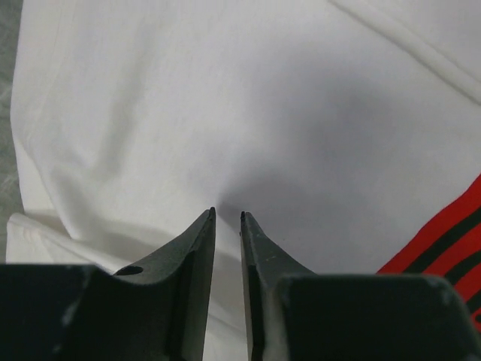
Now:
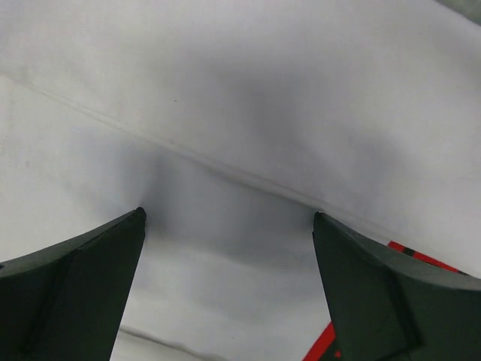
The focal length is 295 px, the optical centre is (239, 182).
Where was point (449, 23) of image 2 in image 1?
out of view
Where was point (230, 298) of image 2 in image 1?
[279, 206]
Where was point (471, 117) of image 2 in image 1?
out of view
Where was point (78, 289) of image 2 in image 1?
on the gripper
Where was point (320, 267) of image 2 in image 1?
on the gripper
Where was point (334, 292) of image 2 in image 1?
on the gripper
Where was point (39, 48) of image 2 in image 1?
out of view
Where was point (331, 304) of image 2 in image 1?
on the gripper
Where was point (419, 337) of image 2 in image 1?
on the gripper
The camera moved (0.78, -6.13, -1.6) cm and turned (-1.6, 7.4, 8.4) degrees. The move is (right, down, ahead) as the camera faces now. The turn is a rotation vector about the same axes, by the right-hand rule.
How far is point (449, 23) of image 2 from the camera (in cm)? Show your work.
In image 1: out of view, so can't triangulate
Estimated depth ≈ 11.5 cm
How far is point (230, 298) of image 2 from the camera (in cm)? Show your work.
In image 1: (279, 206)
Lens distortion: small
Without the rotation = (279, 206) rotated by (1.6, -7.4, -8.4) degrees = (243, 194)
Parallax in y = 194 − 298 = -104 px
Pixels from centre = 194 − 182 = 12 px
Depth = (focal length × move down − pixels from centre × move ahead) ÷ parallax = (295 × (-6.13) − 12 × (-1.6)) ÷ (-104) = (-1808.35 − (-19.2)) ÷ (-104) = -1789.15 ÷ (-104) = 17.2 cm
